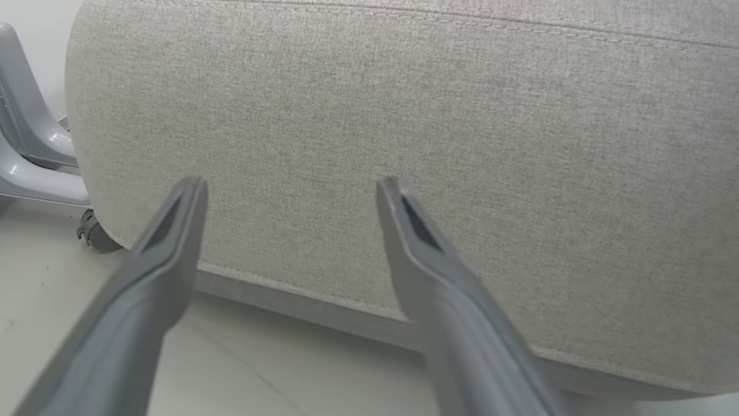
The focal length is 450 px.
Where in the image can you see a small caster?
(94, 232)

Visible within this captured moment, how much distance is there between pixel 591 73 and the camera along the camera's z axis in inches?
8.86

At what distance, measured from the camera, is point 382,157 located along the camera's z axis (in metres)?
0.257

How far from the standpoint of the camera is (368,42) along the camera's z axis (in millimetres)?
236

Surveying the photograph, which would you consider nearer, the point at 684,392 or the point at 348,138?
the point at 348,138

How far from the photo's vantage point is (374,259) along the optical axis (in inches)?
12.00

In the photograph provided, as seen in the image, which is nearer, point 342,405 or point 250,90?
point 250,90

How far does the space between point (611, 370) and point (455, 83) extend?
0.220 meters

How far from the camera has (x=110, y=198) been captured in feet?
1.095

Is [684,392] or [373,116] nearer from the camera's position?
[373,116]

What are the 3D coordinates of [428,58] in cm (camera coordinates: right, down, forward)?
(3.1, -7.9, 23.3)

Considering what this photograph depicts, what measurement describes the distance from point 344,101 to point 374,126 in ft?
0.072

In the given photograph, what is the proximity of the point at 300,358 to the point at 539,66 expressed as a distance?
0.343 meters

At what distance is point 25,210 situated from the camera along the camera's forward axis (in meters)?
0.543

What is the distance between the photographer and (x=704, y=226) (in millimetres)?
243

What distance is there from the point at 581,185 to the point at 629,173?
0.022 m

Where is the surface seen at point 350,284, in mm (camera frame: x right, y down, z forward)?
(-14, 54, 326)

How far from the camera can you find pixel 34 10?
485 mm
